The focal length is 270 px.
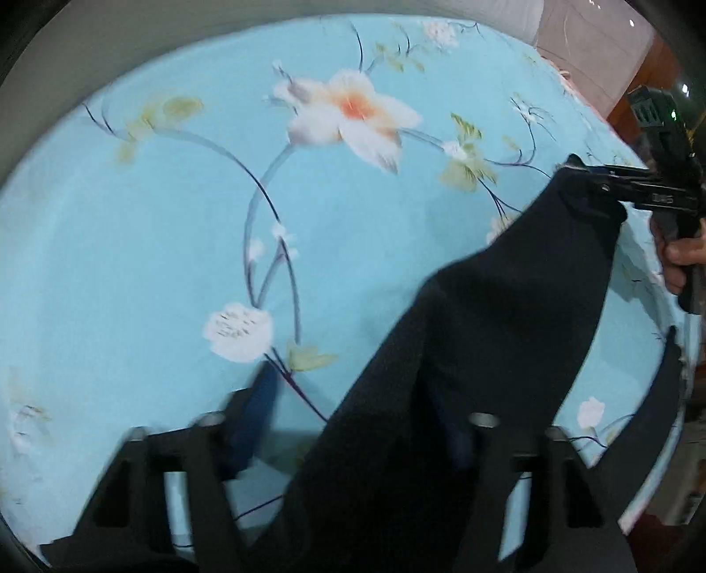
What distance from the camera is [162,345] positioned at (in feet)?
0.46

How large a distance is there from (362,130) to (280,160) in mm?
83

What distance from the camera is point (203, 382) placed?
0.459 feet

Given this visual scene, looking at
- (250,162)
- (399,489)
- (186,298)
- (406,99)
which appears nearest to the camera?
(399,489)

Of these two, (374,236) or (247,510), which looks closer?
(247,510)

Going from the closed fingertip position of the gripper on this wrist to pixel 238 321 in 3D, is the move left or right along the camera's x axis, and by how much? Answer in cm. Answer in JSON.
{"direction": "left", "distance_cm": 6.6}

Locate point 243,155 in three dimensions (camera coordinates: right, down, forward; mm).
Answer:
(-83, -112, 185)

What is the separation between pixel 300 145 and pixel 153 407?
0.735ft

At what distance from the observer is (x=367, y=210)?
0.634ft

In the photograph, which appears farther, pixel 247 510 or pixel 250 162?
pixel 250 162

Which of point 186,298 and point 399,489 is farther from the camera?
point 186,298

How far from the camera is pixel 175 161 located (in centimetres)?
16.4

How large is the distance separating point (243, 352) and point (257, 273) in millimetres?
51

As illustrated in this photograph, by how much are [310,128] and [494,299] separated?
206 mm

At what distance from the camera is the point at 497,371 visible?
157 mm

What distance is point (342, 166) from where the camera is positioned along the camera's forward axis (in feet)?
0.66

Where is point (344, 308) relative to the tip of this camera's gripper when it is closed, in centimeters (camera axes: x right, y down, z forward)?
(-0.2, -2.7, 3.9)

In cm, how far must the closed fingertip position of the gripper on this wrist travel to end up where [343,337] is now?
3.6

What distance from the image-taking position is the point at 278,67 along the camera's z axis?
0.21m

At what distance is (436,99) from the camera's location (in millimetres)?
256

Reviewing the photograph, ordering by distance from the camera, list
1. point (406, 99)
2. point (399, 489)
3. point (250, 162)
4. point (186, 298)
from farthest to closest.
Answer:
1. point (406, 99)
2. point (250, 162)
3. point (186, 298)
4. point (399, 489)

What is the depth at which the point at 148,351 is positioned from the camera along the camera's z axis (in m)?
0.14

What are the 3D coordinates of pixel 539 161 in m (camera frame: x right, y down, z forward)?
(0.257, -0.180, 0.262)

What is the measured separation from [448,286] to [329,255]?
0.270ft

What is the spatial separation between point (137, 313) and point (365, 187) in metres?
0.19

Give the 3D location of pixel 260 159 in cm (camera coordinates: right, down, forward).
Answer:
(-6.9, -10.8, 18.9)

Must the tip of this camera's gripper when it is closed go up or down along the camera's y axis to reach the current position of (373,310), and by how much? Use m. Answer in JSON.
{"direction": "up", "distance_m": 0.025}
